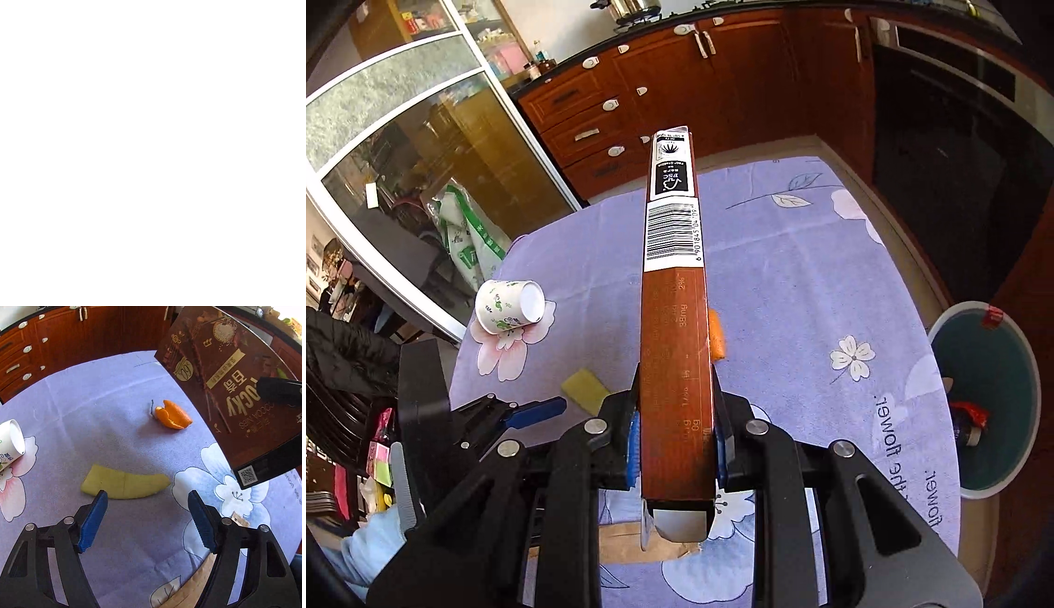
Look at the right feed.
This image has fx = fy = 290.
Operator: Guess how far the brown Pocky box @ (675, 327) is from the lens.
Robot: 98 mm
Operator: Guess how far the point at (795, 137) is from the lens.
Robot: 1144 mm
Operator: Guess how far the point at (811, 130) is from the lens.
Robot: 1097 mm
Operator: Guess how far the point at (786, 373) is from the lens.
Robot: 216 mm
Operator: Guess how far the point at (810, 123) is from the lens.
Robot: 1068 mm
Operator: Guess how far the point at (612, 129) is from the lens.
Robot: 1100 mm
